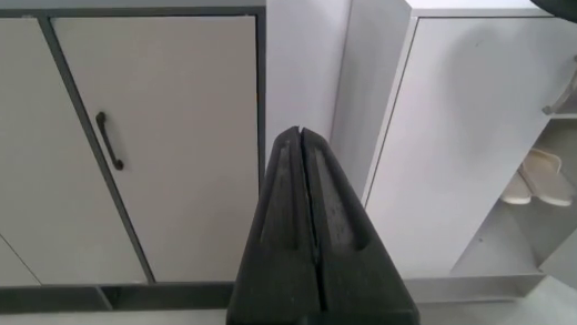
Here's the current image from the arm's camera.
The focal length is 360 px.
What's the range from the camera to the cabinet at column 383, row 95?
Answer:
Approximately 21.3 in
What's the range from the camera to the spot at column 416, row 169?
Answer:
Approximately 24.5 in
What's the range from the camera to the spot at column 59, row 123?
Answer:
Approximately 20.6 in
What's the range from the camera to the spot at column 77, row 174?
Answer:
Approximately 23.4 in
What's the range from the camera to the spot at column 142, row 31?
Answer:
Approximately 17.4 in
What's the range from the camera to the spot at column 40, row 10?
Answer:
Approximately 16.5 in
